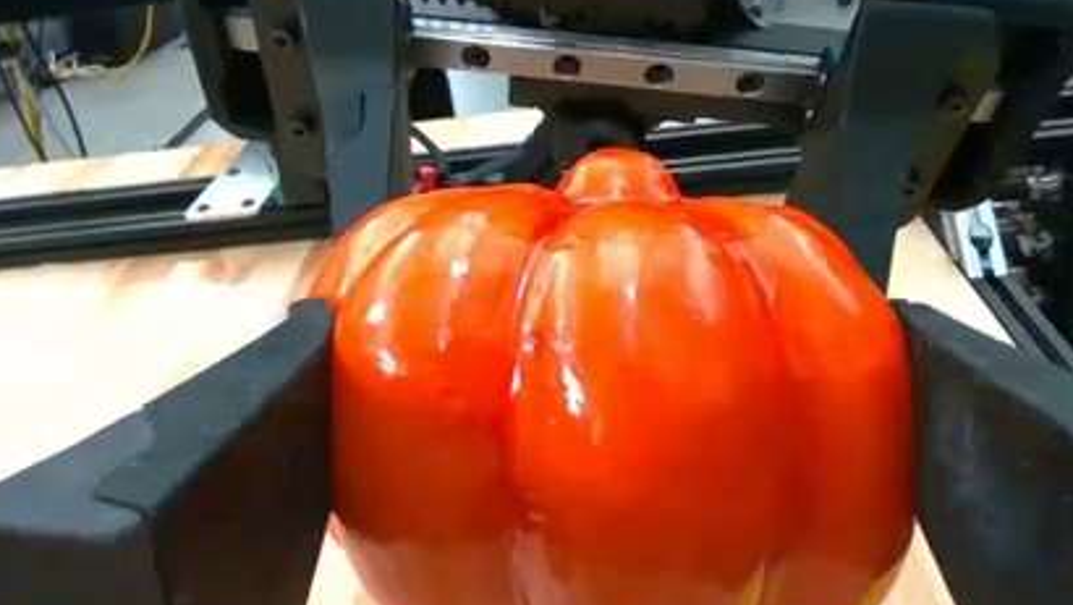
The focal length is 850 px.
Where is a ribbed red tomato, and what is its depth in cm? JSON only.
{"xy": [624, 381], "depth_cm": 8.1}
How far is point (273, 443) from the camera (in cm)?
7.8
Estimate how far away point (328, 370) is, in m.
0.09
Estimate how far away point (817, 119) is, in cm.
17.0
